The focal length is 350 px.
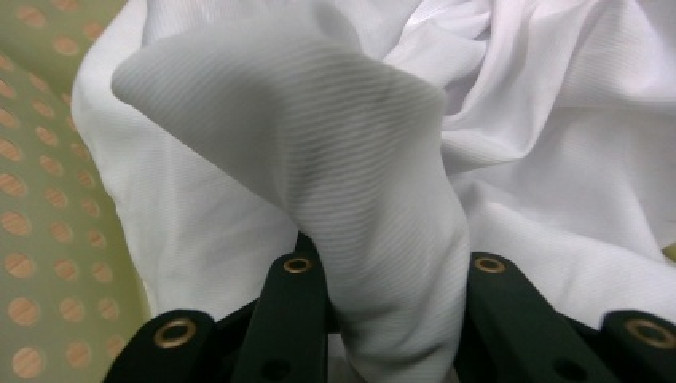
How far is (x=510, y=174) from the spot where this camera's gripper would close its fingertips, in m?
0.078

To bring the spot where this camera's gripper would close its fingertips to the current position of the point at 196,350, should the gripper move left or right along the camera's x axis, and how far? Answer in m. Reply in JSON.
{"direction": "left", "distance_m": 0.033}

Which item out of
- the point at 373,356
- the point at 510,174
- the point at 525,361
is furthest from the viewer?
the point at 510,174

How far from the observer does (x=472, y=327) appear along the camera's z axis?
0.069 meters

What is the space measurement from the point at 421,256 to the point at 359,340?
2.4 centimetres

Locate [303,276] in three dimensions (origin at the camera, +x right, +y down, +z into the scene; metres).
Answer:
(-0.007, 0.018, 0.073)

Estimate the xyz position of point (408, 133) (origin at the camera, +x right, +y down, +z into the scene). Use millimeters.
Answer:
(13, -10, 60)

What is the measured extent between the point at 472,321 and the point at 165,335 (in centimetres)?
5.8

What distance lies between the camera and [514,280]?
7.0 centimetres

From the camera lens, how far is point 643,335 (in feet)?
0.198

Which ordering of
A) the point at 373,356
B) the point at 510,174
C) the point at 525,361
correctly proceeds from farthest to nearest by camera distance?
the point at 510,174 > the point at 373,356 > the point at 525,361

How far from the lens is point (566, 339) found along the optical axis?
0.178 ft

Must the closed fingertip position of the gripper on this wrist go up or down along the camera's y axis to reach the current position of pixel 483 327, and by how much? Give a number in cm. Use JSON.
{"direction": "down", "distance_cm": 1.8}

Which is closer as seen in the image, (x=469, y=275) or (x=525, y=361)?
(x=525, y=361)

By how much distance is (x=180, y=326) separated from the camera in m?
0.062

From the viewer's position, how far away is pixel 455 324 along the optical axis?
0.070 m

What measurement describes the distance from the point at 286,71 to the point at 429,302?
0.051 meters

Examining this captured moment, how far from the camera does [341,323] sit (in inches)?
2.89

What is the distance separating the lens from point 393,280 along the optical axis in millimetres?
65

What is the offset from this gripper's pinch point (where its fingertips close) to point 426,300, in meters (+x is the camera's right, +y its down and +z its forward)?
(0.007, 0.015, -0.045)

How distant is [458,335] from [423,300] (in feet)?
0.043

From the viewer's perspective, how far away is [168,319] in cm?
6.2

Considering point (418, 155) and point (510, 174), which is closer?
point (418, 155)

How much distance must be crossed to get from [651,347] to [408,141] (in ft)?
0.170

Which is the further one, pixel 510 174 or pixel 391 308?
pixel 510 174

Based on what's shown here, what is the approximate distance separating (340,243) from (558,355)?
3.8cm

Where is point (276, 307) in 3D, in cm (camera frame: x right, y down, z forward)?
(-1.1, 2.1, 6.3)
